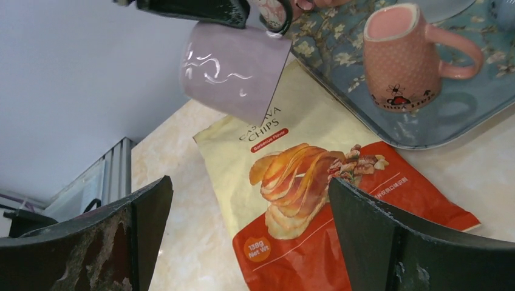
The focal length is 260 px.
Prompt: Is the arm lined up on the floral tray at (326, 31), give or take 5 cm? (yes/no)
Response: No

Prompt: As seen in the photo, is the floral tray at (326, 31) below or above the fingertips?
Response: Above

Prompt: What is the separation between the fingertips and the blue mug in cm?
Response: Approximately 31.8 cm

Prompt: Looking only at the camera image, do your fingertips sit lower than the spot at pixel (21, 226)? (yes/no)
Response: No

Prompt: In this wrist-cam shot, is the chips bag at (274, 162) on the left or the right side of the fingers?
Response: Right

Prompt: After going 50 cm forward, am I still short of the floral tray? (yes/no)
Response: No

